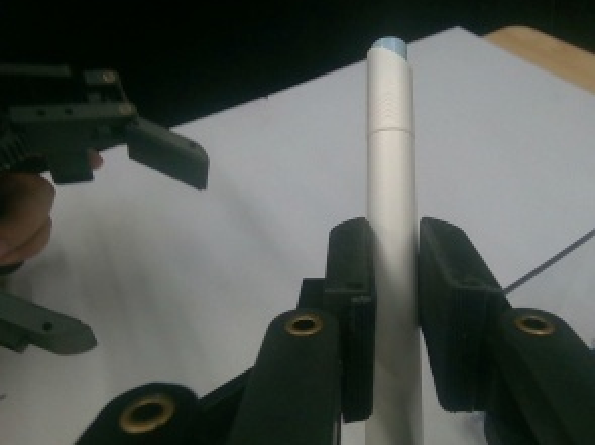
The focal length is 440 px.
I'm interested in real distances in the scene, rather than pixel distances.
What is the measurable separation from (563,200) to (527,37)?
0.311 meters

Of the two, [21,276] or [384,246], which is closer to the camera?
[384,246]

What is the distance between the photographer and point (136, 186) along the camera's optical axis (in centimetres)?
37.5

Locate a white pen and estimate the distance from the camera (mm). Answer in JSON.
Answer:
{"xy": [394, 176], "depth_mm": 91}

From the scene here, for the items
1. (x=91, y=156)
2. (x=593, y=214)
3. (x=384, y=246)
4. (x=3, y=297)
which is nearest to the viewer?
(x=384, y=246)

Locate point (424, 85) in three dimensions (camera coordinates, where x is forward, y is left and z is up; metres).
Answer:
(0.424, -0.126, 0.136)

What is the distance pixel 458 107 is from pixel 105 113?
0.299 metres

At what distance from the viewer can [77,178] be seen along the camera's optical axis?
22.3 centimetres

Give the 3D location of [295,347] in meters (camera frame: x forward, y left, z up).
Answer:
(0.062, 0.000, -0.018)

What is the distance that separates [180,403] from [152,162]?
7.33 inches

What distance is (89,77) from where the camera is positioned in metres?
0.222

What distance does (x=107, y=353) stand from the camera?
267 mm

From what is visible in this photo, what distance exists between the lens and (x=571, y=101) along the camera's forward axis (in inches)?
14.53

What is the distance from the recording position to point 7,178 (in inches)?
8.77

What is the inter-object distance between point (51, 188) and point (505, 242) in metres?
0.264

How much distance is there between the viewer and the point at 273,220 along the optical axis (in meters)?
0.323

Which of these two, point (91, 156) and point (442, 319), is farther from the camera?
point (91, 156)

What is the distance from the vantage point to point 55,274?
319 mm
